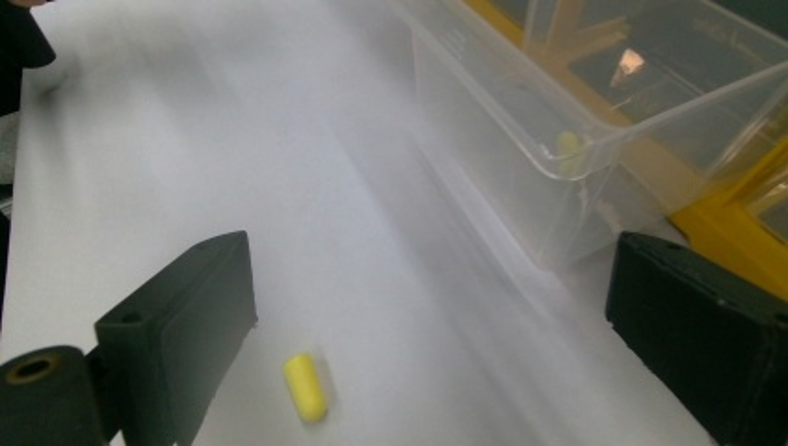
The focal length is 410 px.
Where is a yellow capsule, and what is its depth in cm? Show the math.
Pixel: (300, 370)
Opposite edges: (295, 358), (316, 421)
Apparent span = sqrt((316 - 295)^2 + (421 - 358)^2) = 66 px
Physical span ≈ 2.6 cm
Depth = focal length * physical span / apparent span = 410 * 2.6 / 66 = 16.2 cm
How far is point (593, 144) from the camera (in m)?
0.095
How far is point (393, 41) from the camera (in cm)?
29.5
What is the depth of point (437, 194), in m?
0.216
